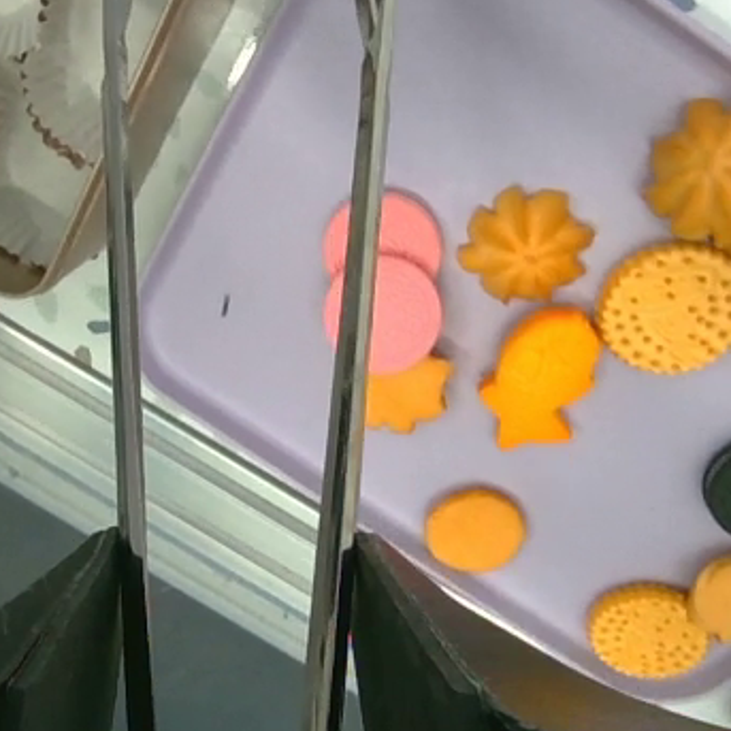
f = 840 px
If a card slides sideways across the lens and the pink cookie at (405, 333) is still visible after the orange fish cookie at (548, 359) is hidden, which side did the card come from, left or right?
right
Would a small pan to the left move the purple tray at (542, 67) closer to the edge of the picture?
yes
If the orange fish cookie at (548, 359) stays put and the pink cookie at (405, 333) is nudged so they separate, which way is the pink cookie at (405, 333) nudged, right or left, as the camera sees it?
left
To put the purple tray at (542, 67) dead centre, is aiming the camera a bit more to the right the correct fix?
yes
